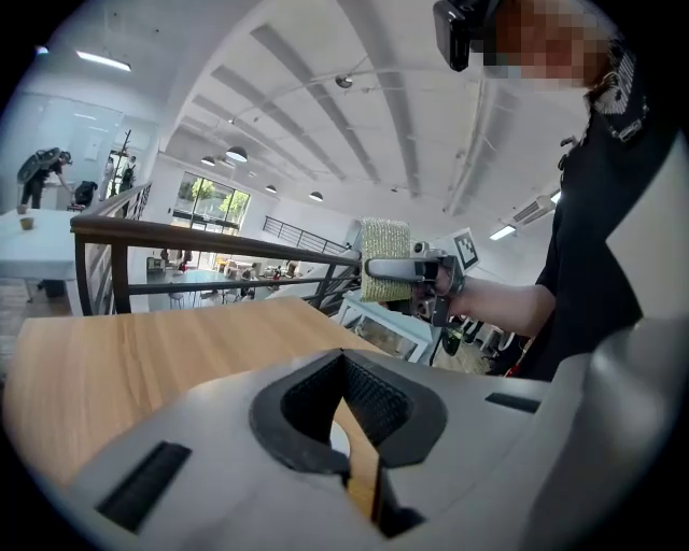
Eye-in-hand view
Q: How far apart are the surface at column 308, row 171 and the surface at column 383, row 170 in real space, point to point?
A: Estimated: 3.26 m.
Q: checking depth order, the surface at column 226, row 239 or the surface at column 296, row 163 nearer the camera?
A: The surface at column 226, row 239 is nearer.
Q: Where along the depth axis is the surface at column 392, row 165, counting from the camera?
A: The surface at column 392, row 165 sits about 4.02 m away.
